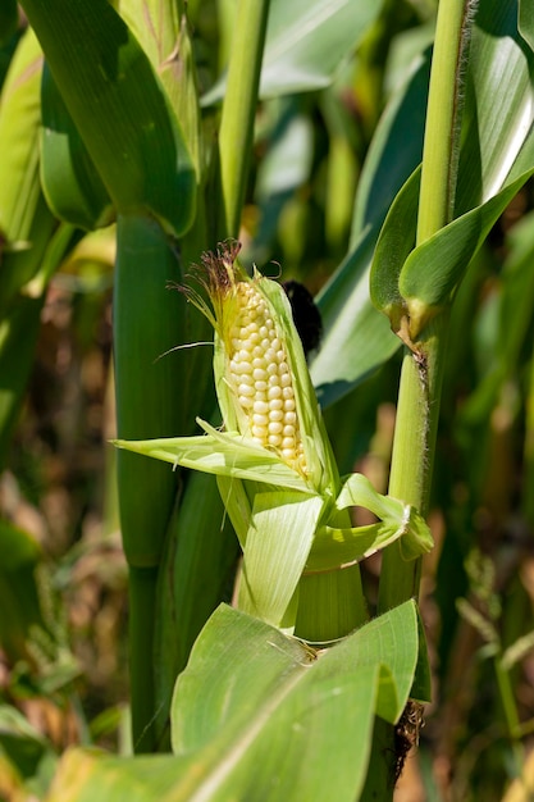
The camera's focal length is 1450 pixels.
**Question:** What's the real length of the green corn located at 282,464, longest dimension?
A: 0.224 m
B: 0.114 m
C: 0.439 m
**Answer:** A

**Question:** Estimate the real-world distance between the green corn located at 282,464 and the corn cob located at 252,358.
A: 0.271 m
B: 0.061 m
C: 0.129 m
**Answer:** B

